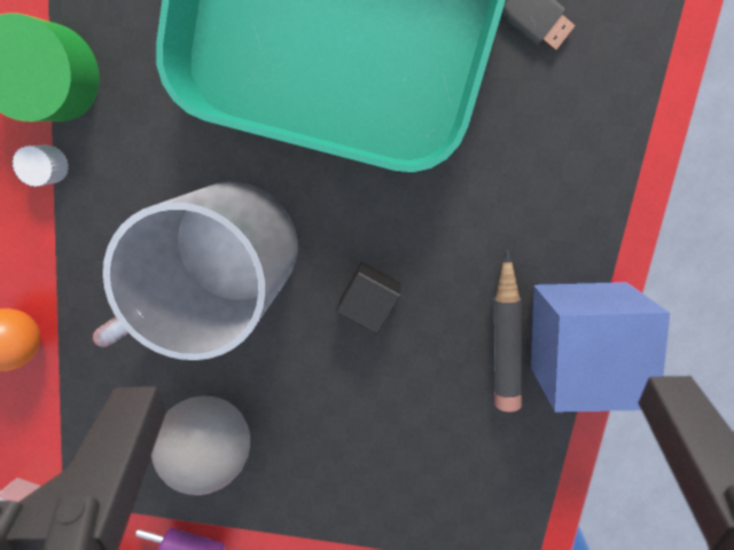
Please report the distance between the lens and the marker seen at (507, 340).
It's 31.7 cm away.

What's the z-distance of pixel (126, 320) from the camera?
It's roughly 25.2 cm from the lens.

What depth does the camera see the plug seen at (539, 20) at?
Roughly 27.8 cm.

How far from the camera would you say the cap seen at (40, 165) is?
Close to 30.3 cm.

